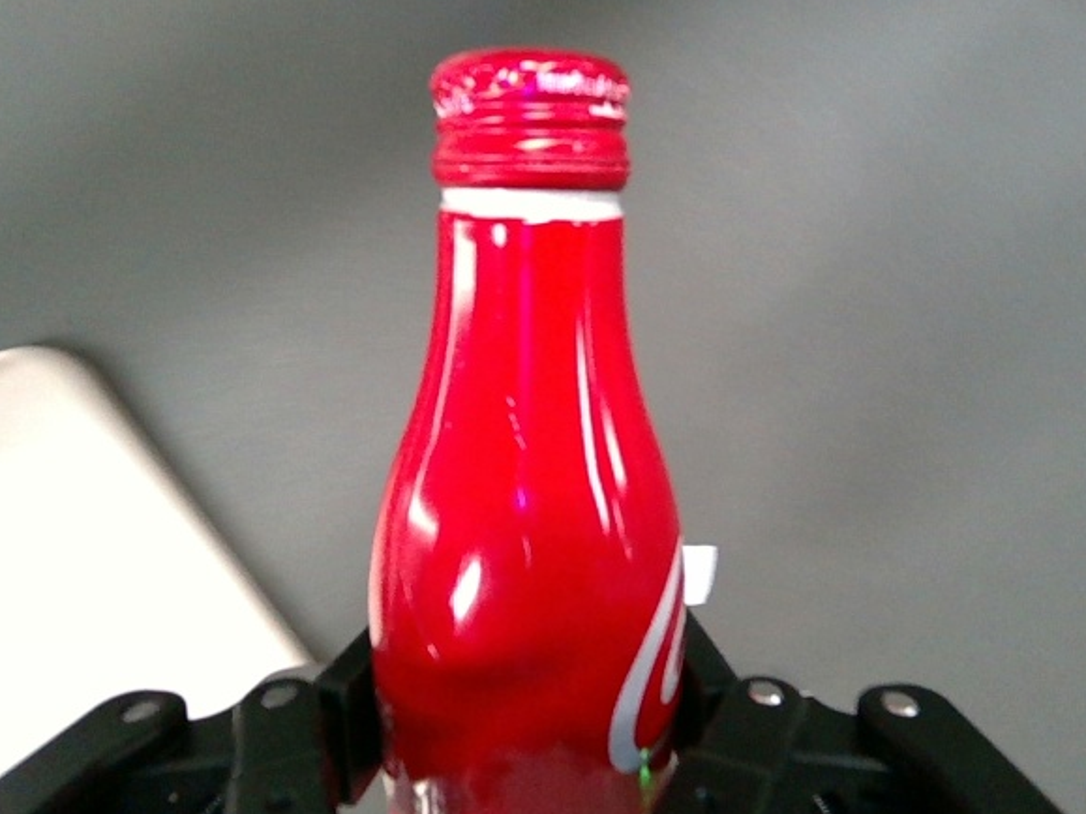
Need depth of the bottle at pixel 526,559 from the camera. Measure in cm. No need to be exact.
9 centimetres.
Length of the straight line joining the bottle at pixel 526,559 and the red cap at pixel 531,119? Measure in cm. No need to be exact.
5 centimetres.
Verify: width of the red cap at pixel 531,119 > 4 centimetres? (Y/N)
N.
